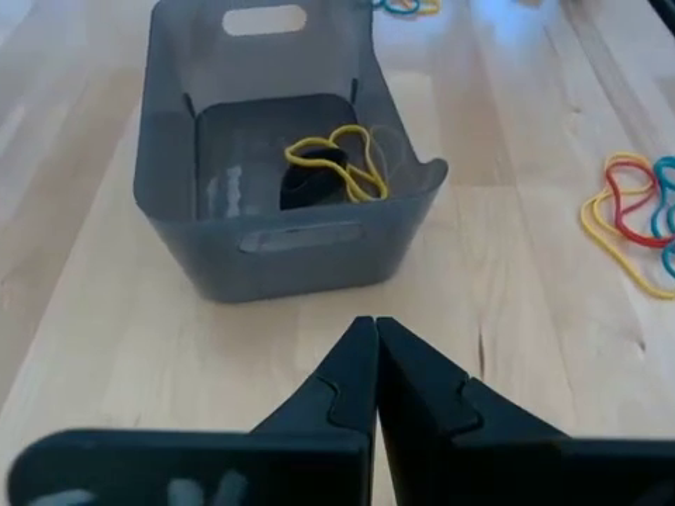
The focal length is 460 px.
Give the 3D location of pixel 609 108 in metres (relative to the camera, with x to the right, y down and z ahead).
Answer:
(0.214, -0.113, 0.367)

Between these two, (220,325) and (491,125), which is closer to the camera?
(220,325)

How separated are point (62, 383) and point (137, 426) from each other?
0.154 feet

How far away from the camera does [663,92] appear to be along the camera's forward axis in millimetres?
382

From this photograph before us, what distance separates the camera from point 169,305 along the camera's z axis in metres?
0.247

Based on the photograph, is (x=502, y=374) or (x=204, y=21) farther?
(x=204, y=21)

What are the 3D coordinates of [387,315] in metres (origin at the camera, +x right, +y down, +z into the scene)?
(0.027, 0.034, 0.251)

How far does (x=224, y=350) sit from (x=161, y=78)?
0.185m

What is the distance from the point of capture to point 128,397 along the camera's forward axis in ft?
0.712

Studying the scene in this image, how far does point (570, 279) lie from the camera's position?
27.0 centimetres

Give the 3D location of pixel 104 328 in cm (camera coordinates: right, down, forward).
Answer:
(-12.5, 4.0, 23.8)

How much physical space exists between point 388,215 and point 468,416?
0.501ft

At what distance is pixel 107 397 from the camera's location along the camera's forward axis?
216mm

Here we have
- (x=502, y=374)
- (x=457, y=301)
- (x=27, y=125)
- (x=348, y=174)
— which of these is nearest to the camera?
(x=502, y=374)

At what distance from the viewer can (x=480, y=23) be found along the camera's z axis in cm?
43.5

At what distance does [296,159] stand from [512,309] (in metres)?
0.160

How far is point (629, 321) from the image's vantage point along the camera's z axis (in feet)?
0.840

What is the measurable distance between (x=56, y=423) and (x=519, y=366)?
0.229 metres

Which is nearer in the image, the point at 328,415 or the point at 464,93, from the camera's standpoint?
the point at 328,415

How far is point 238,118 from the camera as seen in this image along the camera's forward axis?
0.338 metres

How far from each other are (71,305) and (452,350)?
0.683ft

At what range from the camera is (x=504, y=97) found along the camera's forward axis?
14.52 inches

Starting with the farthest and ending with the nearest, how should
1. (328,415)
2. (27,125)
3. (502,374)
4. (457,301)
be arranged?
(27,125) → (457,301) → (502,374) → (328,415)
